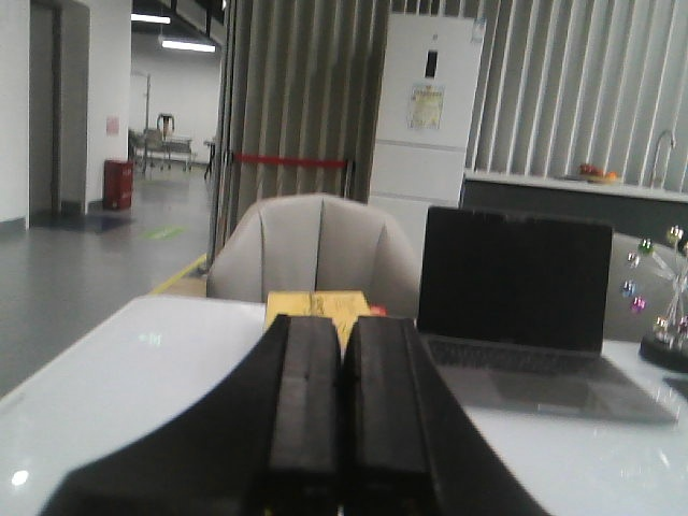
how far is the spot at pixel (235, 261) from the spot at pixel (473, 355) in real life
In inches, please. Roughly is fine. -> About 22 in.
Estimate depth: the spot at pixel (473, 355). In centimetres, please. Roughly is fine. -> 79 cm, roughly.
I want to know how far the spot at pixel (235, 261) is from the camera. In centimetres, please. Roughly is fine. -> The camera is 114 cm from the spot at pixel (235, 261).
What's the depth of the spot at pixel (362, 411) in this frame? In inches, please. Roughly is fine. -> It's about 3 in away.
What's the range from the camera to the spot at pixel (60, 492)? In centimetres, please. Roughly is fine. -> Close to 6 cm.
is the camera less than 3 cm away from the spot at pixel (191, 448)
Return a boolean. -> False
